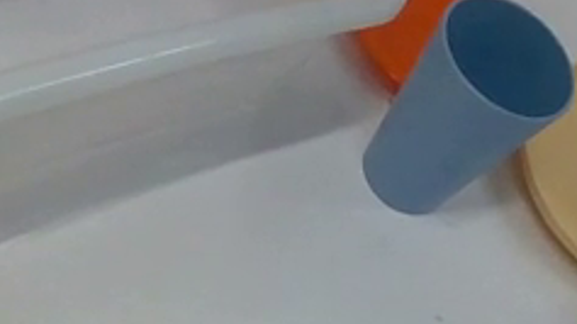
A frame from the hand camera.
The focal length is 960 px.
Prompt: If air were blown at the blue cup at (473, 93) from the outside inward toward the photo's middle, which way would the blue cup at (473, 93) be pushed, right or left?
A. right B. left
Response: B.

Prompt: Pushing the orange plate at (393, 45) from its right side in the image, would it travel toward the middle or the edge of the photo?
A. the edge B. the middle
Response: B.

